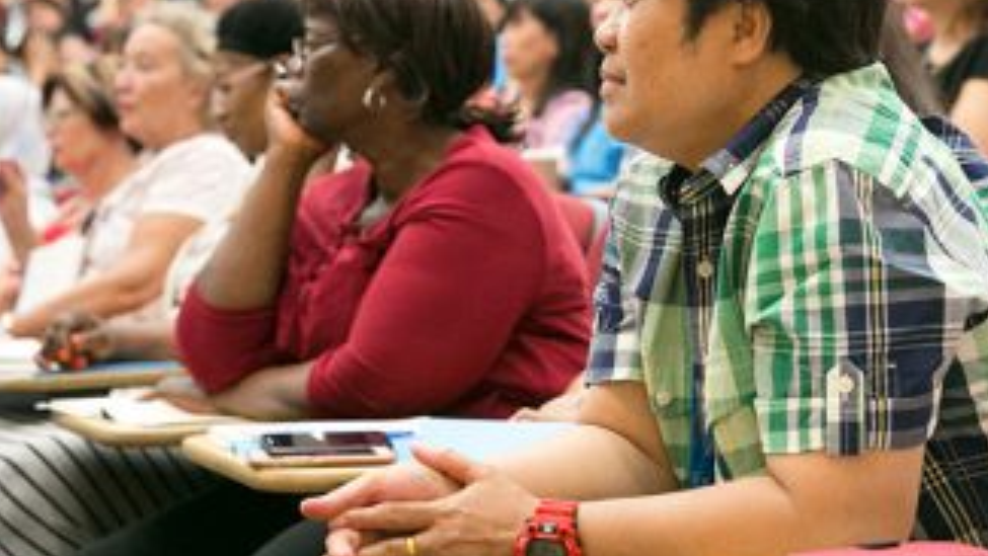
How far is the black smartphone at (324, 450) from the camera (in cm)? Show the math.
Opposite edges: (252, 449), (396, 449)
Physical size parallel to the image plane ~ 14.1 cm
Size in pixels = 396 - 252 = 144 px
Focal length ~ 2180 px
Distance from the camera = focal length * physical size / size in pixels = 2180 * 14.1 / 144 = 213.5 cm
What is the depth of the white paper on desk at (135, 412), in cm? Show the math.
Opposite edges: (52, 414), (218, 414)
Physical size parallel to the image plane ~ 19.8 cm
Size in pixels = 218 - 52 = 166 px
Distance from the camera = focal length * physical size / size in pixels = 2180 * 19.8 / 166 = 260.0 cm
